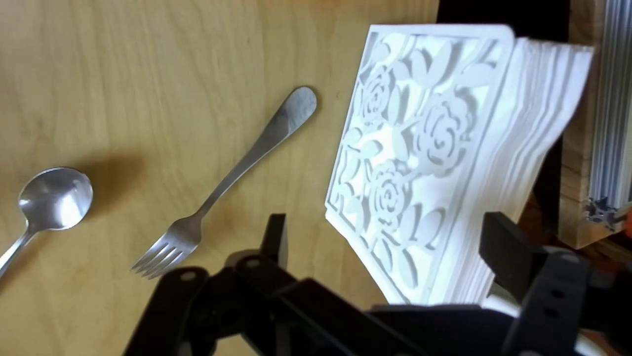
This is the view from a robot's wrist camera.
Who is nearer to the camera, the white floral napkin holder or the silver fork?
the white floral napkin holder
